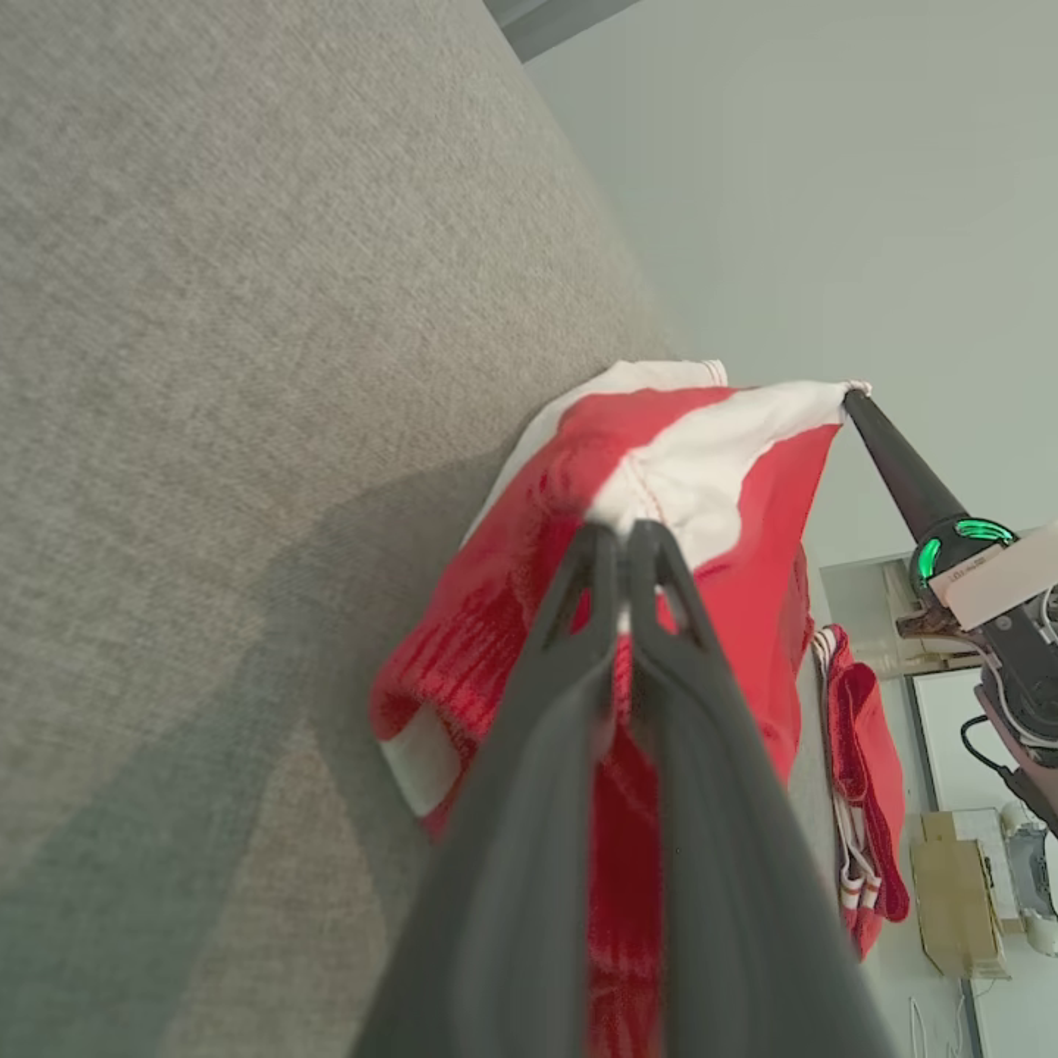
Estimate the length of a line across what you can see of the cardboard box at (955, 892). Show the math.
Real span: about 71.6 cm
Edge pixels: (943, 812), (968, 979)
Span in pixels = sqrt((968 - 943)^2 + (979 - 812)^2) = 169 px
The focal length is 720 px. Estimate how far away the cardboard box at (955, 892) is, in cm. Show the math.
Distance from the camera = focal length * real span / span in pixels = 720 * 71.6 / 169 = 305.0 cm
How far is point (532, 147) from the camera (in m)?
0.27
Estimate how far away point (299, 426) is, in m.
0.13
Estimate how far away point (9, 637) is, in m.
0.09
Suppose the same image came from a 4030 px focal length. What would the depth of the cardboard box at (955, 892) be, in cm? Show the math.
Distance from the camera = focal length * real span / span in pixels = 4030 * 71.6 / 169 = 1707.4 cm
